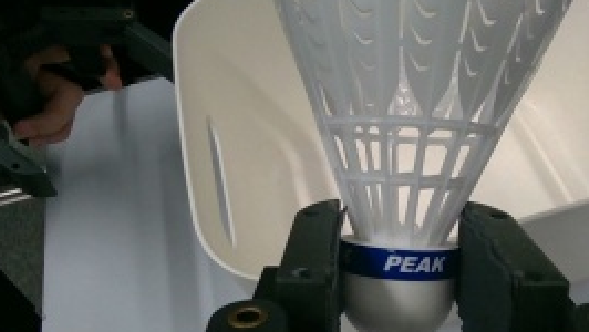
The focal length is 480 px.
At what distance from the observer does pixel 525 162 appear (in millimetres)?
346

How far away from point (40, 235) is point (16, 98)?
1.006 meters

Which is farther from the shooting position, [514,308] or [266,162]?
[266,162]

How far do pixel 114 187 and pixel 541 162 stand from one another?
33.2 centimetres

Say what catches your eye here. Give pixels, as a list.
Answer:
- white plastic shuttlecock (415,102)

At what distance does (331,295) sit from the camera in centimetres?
7.4

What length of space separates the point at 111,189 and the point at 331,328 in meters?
0.358

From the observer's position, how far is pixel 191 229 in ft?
1.202

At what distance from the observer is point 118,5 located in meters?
0.306

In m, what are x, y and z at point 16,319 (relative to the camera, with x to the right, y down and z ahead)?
(-0.289, 0.162, 0.528)

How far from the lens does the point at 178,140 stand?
0.417 meters

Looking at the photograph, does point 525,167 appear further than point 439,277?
Yes

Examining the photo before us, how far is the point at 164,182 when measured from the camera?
1.296ft

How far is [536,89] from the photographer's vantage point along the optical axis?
14.23 inches

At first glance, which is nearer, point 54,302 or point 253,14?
point 253,14

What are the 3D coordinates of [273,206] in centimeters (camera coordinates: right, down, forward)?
(-1.4, 2.9, 34.1)

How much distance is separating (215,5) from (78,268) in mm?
215

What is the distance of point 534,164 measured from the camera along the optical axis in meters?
0.343
